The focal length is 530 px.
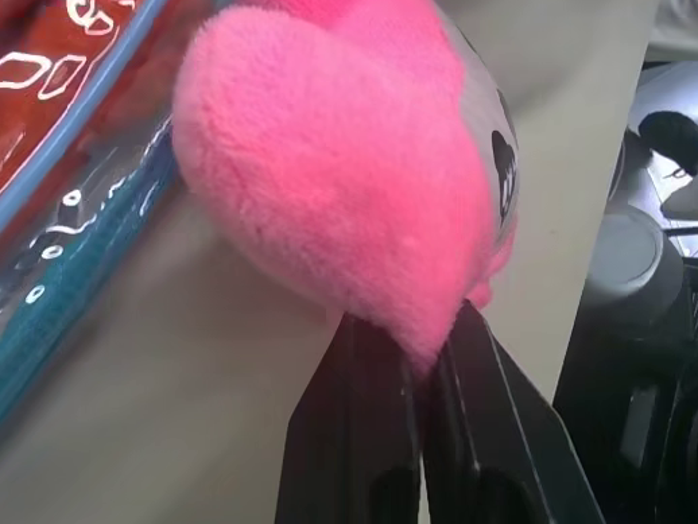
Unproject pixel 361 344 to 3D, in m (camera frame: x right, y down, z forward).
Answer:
(0.002, 0.010, 0.067)

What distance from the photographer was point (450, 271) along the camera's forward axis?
0.227ft

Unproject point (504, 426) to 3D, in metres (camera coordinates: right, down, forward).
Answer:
(0.018, 0.020, 0.062)

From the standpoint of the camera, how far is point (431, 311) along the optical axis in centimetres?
6.8

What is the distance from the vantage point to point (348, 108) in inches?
2.54

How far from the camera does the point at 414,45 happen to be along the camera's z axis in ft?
0.273

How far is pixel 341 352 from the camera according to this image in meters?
0.066

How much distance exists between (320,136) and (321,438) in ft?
0.116

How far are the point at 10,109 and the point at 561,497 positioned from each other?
11.7cm

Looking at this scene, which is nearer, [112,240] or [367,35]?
[367,35]

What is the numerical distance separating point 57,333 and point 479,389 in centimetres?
9.8

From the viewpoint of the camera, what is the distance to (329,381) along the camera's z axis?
6.4 cm

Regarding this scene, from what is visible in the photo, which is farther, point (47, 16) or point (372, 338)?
point (47, 16)

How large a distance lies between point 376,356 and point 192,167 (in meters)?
0.031

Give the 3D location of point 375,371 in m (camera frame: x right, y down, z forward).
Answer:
(0.003, 0.013, 0.064)

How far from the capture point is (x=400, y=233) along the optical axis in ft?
0.214

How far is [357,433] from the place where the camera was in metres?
0.061

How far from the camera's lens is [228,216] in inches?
2.47

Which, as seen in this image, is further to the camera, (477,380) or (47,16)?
(47,16)
